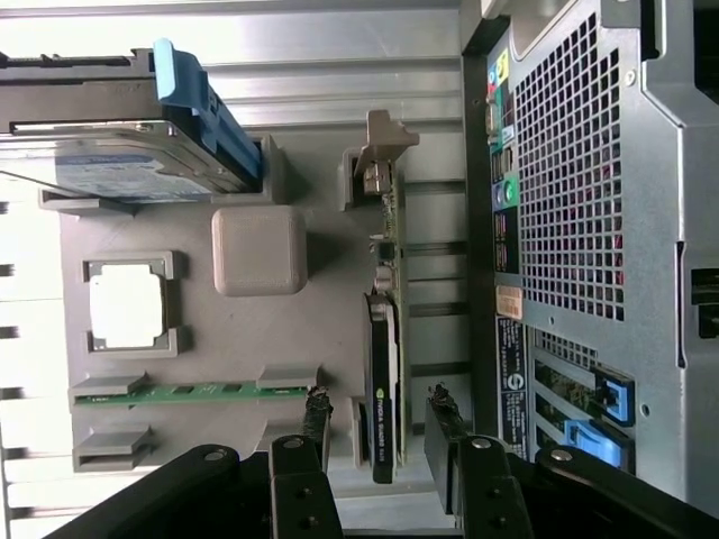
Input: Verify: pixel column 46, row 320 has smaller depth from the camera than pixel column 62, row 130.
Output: No.
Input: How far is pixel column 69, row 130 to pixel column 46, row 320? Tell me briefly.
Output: As the crow flies, pixel column 69, row 130 to pixel column 46, row 320 is 20.6 centimetres.
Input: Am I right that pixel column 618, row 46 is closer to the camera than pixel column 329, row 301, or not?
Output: Yes.
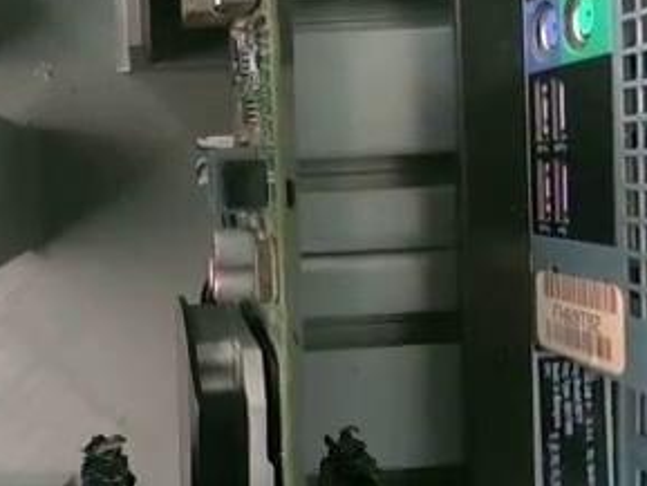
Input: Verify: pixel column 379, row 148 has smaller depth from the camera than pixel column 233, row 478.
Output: No.
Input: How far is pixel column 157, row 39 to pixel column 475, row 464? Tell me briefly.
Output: As the crow flies, pixel column 157, row 39 to pixel column 475, row 464 is 12.4 centimetres.
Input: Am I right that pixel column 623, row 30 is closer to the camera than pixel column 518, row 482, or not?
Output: Yes.
